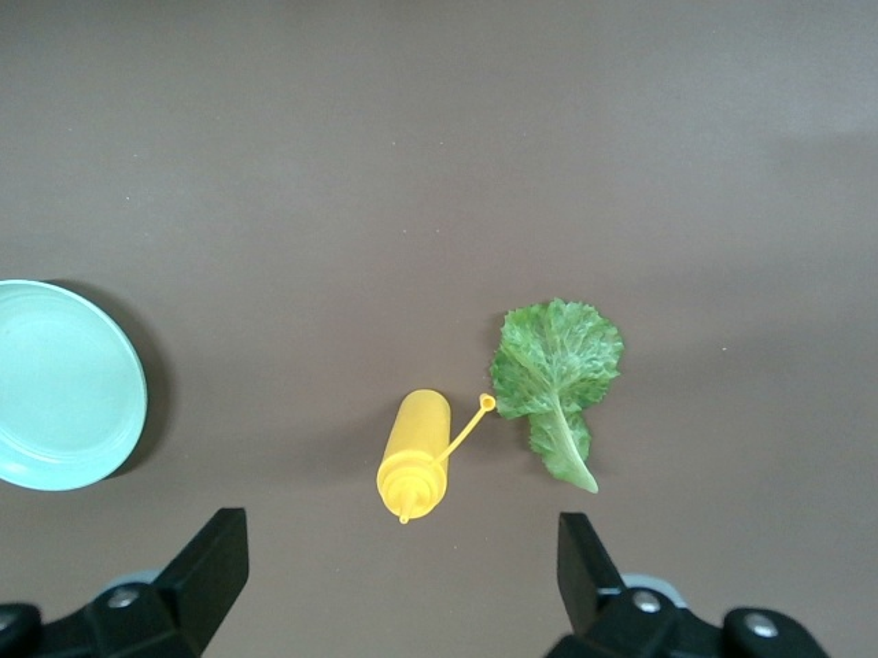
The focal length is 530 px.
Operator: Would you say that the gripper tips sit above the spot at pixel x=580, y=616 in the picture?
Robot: yep
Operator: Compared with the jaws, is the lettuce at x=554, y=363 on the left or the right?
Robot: right
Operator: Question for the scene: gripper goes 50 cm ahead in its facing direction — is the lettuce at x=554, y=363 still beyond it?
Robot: nope
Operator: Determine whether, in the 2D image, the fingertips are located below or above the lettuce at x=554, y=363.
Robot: below
